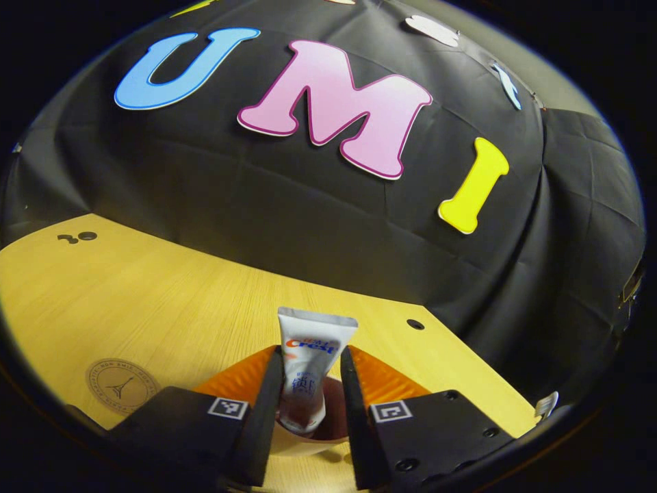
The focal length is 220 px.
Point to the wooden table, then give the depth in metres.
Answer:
(154,301), 0.254 metres

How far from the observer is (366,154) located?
1.317 ft

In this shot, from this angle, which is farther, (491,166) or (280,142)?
(491,166)

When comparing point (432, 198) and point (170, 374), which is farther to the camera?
point (432, 198)

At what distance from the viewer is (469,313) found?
2.231 feet

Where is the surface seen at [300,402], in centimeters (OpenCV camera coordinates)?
(-1.7, 11.2, 10.5)

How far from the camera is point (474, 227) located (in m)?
0.525

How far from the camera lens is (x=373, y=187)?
437mm

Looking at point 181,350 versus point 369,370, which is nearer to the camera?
point 369,370

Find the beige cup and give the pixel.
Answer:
(299,446)

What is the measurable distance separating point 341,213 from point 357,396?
409 mm

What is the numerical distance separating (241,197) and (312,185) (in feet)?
0.480

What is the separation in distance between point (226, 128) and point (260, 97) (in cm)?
9.4

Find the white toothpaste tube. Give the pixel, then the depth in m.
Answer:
(316, 356), 0.112 m

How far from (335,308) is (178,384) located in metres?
0.370

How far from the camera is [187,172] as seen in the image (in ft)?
1.171

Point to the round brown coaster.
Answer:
(121, 387)

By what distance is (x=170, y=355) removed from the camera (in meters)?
0.183

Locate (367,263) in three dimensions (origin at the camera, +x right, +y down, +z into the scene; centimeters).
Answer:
(9.6, 4.6, 52.7)

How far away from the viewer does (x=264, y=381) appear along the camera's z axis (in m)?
0.087

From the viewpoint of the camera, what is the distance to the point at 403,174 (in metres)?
0.434
